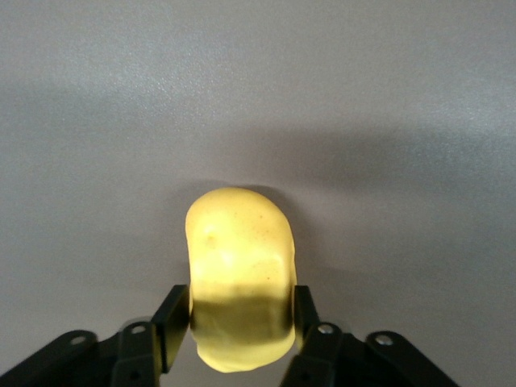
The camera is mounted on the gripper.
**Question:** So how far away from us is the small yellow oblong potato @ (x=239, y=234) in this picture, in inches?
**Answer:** 5.7

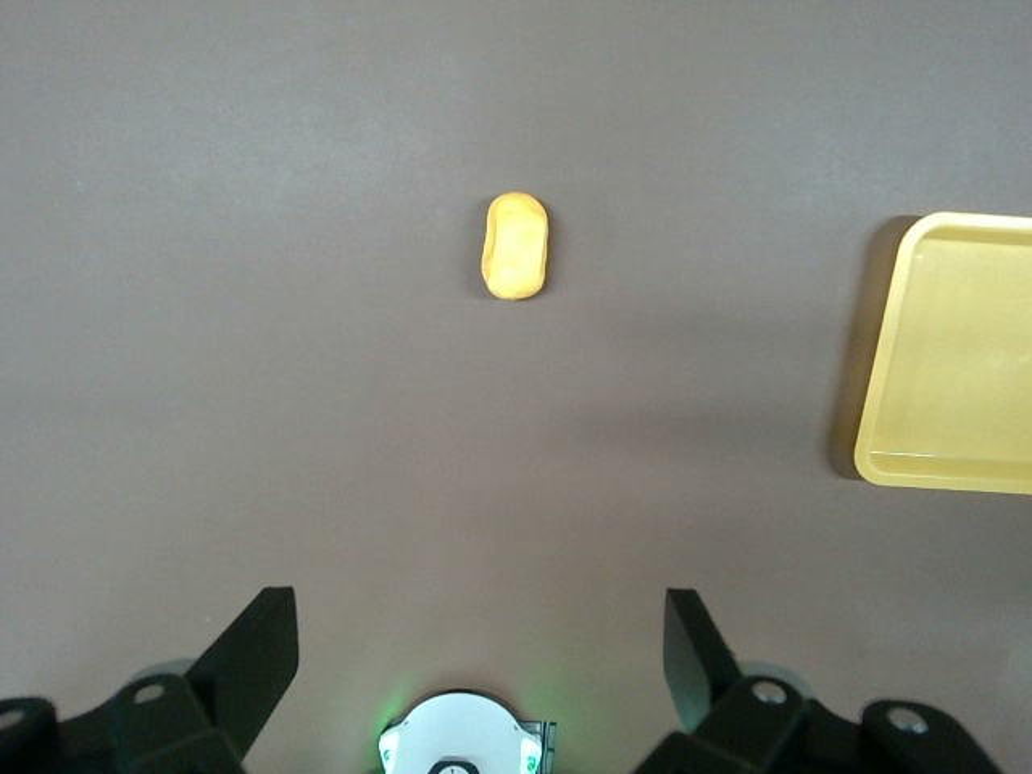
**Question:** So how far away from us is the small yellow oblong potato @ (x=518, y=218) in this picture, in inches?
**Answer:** 21.0

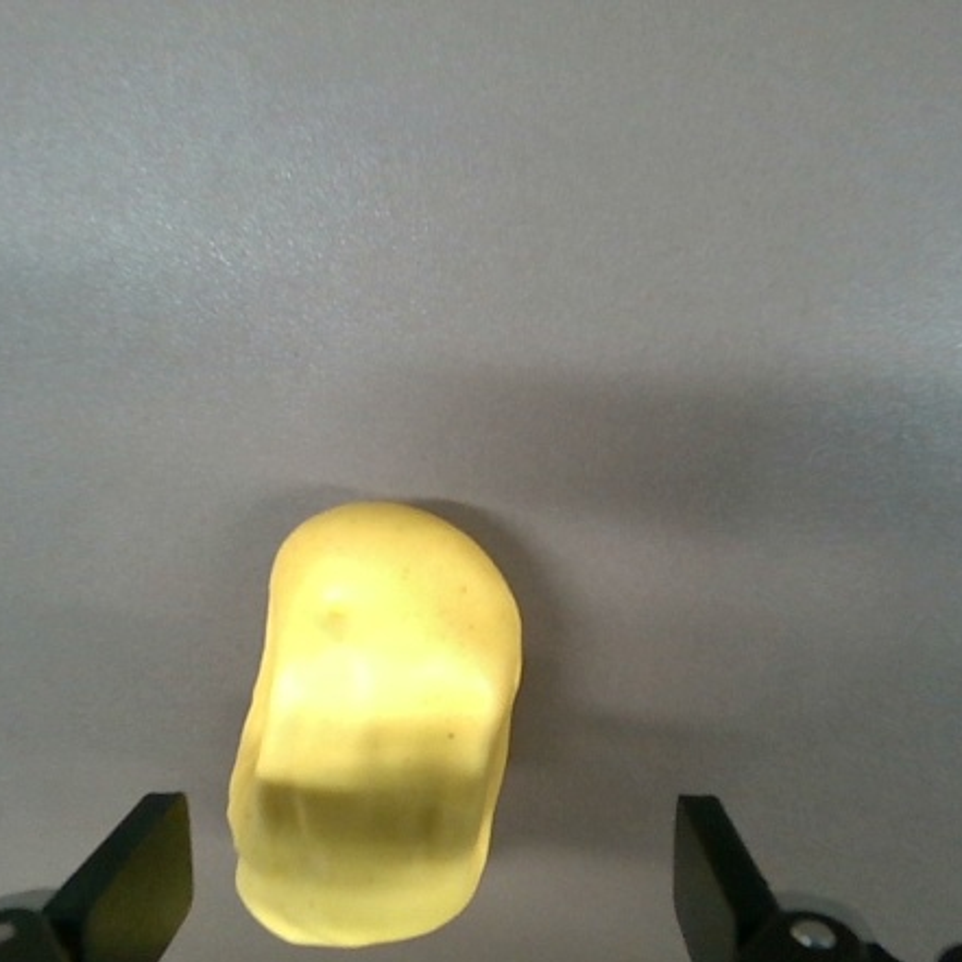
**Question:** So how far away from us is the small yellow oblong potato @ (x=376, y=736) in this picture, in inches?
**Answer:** 6.2

